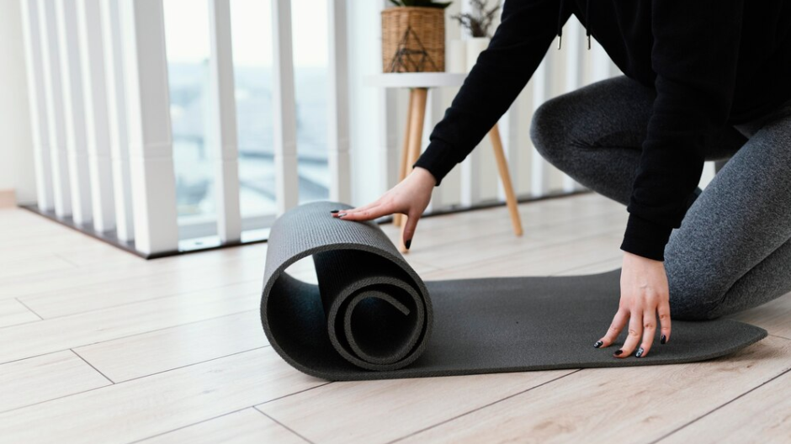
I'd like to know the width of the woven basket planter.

0.16 m.

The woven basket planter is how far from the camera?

2.89 m.

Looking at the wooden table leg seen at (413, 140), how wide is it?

0.04 m.

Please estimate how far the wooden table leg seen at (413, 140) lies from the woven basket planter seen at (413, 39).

0.26 m.

